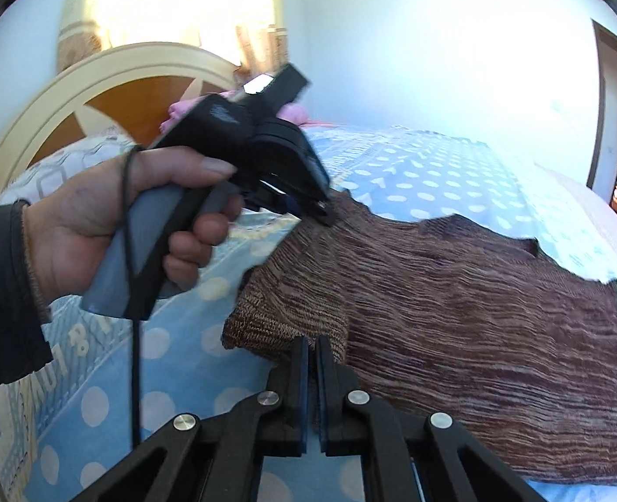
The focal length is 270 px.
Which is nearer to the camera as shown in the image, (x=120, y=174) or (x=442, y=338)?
(x=120, y=174)

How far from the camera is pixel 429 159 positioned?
1.997ft

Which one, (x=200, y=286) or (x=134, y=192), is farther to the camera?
(x=200, y=286)

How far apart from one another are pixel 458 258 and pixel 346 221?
0.126m

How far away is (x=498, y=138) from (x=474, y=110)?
27.3 centimetres

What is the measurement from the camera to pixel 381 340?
0.170 m

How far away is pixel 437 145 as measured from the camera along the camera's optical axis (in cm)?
82.0

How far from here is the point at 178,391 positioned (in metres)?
0.143

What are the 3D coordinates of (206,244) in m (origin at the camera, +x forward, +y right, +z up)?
(0.147, -0.059, 0.004)

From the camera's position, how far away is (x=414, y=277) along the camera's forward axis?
22.6 cm

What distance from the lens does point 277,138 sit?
14.2cm

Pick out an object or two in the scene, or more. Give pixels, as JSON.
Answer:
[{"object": "black cable", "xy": [134, 367]}]

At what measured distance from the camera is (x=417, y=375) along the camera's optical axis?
0.478 feet

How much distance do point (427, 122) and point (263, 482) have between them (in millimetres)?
2261

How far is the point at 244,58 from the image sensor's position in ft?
3.989

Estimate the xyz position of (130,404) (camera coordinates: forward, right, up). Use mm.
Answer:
(130, -122, -101)

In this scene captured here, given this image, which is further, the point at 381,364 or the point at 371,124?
the point at 371,124

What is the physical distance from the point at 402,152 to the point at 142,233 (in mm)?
673
